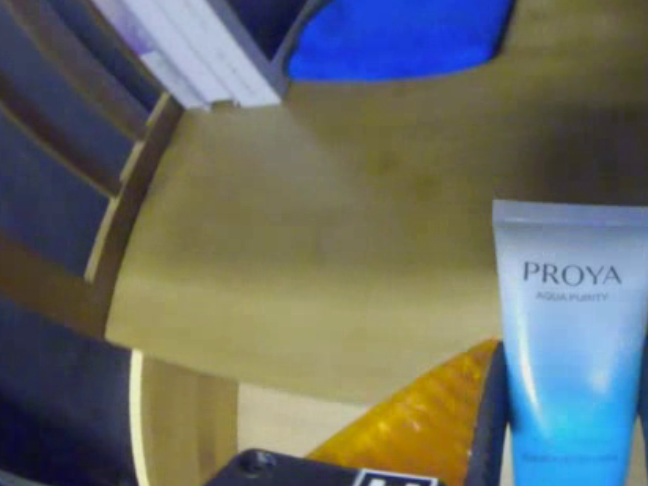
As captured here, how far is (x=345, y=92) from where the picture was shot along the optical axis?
0.300m

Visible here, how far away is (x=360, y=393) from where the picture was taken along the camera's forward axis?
0.706ft

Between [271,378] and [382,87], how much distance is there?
194 millimetres

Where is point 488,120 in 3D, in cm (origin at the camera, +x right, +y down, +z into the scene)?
(8.2, -7.1, 23.9)

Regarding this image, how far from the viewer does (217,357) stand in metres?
0.265

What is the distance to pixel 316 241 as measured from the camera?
0.851 feet

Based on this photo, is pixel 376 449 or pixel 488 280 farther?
pixel 488 280

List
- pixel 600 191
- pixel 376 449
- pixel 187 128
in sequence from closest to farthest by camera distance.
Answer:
pixel 376 449 < pixel 600 191 < pixel 187 128

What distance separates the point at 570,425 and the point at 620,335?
1.27 inches

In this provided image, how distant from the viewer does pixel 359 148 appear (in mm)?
273

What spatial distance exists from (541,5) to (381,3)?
10.6 cm

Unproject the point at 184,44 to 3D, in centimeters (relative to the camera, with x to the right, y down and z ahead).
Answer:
(-10.2, -12.9, 29.4)

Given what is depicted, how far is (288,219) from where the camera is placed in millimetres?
275

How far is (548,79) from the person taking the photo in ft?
0.760

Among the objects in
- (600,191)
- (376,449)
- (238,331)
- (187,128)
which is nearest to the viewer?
(376,449)

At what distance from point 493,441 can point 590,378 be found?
0.113 feet

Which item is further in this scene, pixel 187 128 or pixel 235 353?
pixel 187 128

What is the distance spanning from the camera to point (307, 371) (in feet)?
0.765

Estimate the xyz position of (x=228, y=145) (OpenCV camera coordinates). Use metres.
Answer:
(-0.067, -0.068, 0.332)

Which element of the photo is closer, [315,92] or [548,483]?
[548,483]

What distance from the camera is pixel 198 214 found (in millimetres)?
316

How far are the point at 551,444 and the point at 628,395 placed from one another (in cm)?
2.6

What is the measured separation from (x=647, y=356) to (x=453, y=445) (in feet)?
0.204
